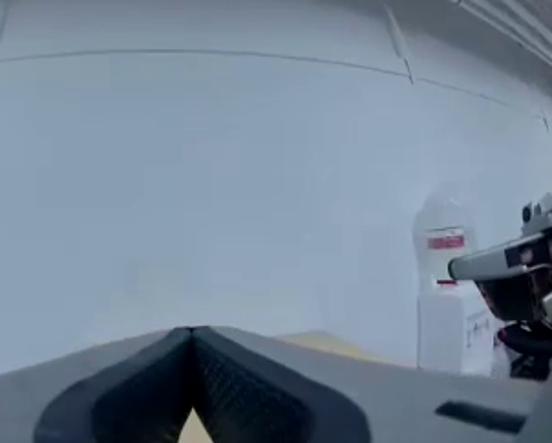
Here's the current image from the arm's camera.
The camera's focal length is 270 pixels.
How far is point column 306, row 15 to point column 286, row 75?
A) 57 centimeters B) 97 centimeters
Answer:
A) 57 centimeters
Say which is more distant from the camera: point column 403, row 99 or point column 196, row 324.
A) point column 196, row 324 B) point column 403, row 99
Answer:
B) point column 403, row 99
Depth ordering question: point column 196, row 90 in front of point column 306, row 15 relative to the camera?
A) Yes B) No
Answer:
A) Yes
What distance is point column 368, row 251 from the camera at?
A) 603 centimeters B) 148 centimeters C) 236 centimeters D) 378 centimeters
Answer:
B) 148 centimeters
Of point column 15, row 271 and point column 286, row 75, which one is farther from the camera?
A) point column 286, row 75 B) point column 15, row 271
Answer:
A) point column 286, row 75
